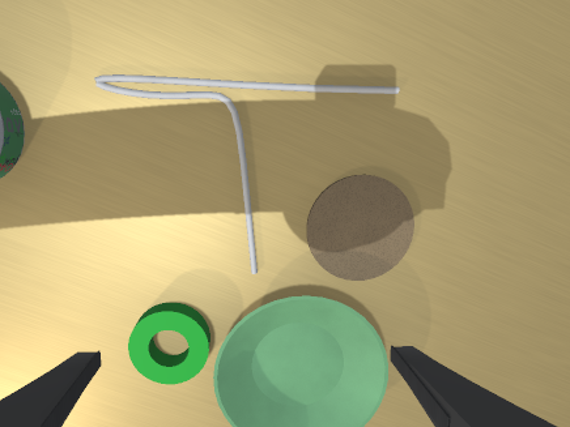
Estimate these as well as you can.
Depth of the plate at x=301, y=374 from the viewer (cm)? 33.4 centimeters
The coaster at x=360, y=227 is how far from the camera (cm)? 32.0 centimeters
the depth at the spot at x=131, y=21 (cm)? 28.0 centimeters
